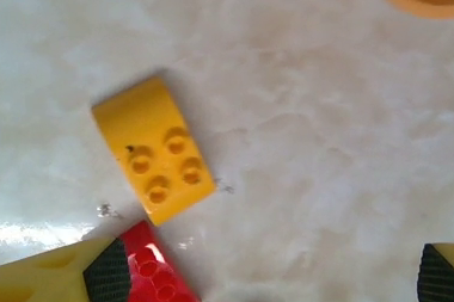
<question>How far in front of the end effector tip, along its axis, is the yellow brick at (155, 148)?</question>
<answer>96 millimeters</answer>
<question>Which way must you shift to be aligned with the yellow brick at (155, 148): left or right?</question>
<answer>left</answer>
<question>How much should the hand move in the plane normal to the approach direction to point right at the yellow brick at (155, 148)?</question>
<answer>left: 49 millimeters, down: 35 millimeters</answer>
